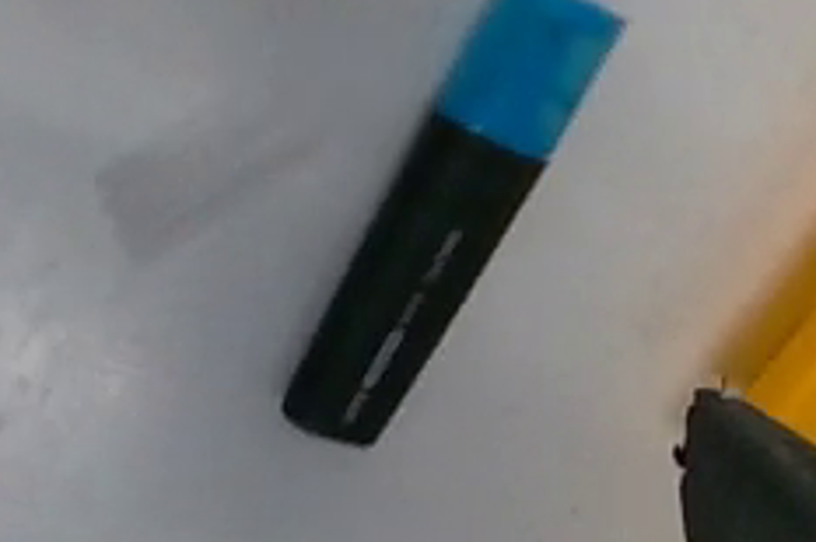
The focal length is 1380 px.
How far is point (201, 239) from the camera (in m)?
0.27
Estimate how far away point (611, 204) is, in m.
0.30
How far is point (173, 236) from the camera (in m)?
0.27
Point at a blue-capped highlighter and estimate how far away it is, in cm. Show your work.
Position in the image: (534, 54)
Endpoints: (393, 185), (497, 243)
Apparent size = √((497 − 393)² + (243 − 185)²) = 119 px
Actual size ≈ 2.4 cm
Distance = focal length × actual size / apparent size = 1380 × 2.4 / 119 = 27.8 cm
